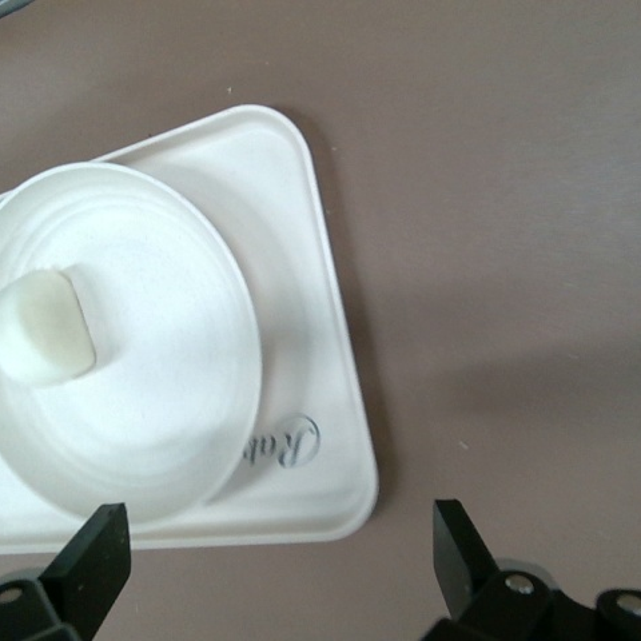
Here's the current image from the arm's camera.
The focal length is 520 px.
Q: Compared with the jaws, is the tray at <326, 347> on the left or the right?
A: Looks like right.
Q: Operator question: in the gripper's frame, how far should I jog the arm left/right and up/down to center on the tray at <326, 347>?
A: Move 0.017m right and 0.036m up.
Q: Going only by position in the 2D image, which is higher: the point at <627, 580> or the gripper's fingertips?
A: In the 2D image, the gripper's fingertips appear higher than the point at <627, 580>.
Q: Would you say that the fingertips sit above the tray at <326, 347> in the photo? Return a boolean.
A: False.
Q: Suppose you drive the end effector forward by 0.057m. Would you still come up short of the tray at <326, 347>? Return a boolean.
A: True
